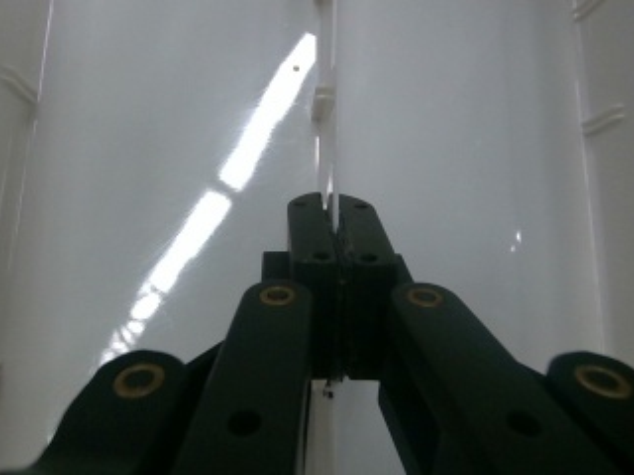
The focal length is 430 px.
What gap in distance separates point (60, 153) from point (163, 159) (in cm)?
2.8

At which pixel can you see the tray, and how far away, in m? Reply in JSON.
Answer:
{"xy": [125, 149], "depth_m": 0.118}

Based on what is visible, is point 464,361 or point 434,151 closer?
point 464,361

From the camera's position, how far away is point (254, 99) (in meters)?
0.124

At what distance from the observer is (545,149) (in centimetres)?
13.4

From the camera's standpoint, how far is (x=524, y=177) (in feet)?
0.434

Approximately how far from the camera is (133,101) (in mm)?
120

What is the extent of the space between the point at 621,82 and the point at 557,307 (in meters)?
0.069

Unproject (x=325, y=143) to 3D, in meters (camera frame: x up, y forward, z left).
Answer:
(0.027, 0.126, -0.002)

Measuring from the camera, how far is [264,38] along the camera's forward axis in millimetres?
127

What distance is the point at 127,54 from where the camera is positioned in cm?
12.1

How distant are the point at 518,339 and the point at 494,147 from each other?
0.057m

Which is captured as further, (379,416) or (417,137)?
(417,137)

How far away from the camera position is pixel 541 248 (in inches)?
5.14

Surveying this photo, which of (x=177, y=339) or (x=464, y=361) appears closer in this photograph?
(x=464, y=361)

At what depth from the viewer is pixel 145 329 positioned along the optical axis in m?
0.113

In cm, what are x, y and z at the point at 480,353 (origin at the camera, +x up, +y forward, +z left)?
(-1.7, 6.4, -2.4)

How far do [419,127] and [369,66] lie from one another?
24 mm
